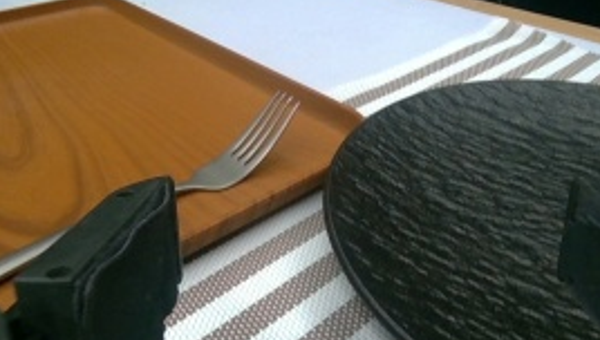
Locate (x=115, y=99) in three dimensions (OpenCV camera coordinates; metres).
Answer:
(-0.116, -0.044, 0.313)

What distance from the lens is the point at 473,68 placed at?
13.32 inches

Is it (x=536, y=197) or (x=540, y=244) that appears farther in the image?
(x=536, y=197)

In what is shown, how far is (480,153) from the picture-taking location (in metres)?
0.226

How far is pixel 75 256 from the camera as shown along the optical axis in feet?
0.226

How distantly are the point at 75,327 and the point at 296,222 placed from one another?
0.149 metres

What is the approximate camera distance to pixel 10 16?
1.462ft

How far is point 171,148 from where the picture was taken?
0.859 ft

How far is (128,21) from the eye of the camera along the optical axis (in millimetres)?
440

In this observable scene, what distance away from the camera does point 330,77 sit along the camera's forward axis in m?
0.334

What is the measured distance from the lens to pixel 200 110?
0.969ft

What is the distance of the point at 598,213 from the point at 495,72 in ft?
0.903

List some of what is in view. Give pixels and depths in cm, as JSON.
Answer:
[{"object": "tray", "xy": [21, 117], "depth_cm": 29.8}]

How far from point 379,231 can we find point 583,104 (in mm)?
149

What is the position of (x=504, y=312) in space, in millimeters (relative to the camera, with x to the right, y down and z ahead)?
(65, 45, 150)

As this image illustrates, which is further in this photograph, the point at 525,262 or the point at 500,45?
the point at 500,45

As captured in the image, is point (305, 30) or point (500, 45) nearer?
point (500, 45)

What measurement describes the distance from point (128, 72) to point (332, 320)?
25.4cm
